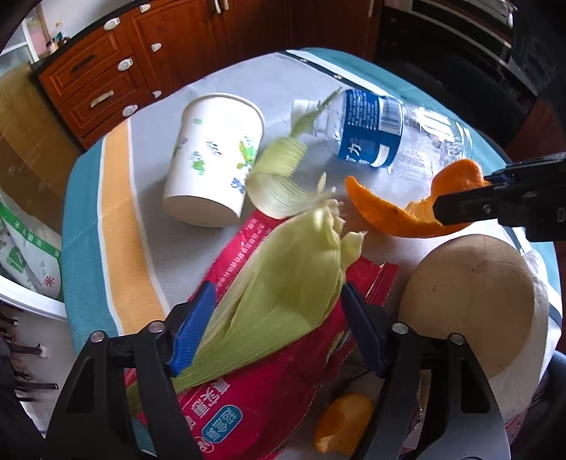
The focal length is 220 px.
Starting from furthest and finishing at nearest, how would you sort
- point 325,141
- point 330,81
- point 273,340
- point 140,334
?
point 330,81, point 325,141, point 273,340, point 140,334

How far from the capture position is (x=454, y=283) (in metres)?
0.078

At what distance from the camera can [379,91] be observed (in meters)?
0.244

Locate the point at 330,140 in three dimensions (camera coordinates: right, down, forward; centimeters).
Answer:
(4.3, -7.2, 16.0)

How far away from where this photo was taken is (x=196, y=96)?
260mm

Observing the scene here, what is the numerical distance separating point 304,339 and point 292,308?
2.3cm

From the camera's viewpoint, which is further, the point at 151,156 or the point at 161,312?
the point at 151,156

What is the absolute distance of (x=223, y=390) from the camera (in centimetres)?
10.0

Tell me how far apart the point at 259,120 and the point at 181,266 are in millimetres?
121

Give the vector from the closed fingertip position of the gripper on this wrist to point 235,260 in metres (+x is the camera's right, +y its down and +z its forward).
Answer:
(-0.026, -0.015, 0.008)

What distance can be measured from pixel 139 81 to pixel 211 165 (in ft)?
3.149

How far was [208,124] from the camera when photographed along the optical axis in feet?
0.410

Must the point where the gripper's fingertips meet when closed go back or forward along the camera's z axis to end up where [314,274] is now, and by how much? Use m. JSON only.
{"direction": "back", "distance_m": 0.020}

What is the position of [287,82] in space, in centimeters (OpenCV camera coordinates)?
(1.4, -20.8, 25.8)

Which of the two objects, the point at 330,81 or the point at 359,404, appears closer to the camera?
the point at 359,404

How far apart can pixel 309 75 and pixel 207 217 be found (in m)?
0.278

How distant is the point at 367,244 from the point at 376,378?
0.304ft

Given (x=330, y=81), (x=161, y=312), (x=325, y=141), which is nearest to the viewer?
(x=161, y=312)

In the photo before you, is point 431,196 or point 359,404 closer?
point 359,404

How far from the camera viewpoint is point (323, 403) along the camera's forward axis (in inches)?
3.90

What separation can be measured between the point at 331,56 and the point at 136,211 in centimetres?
42.8

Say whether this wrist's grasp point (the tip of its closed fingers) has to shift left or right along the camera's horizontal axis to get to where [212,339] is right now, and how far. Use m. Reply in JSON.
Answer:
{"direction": "left", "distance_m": 0.036}

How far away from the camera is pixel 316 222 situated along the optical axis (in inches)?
4.63

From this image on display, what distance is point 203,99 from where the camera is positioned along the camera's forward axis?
13.1 centimetres

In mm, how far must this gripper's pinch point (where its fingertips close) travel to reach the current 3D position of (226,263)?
36

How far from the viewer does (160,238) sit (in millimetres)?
158

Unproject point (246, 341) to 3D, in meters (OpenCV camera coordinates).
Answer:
(-0.016, 0.060, 0.105)
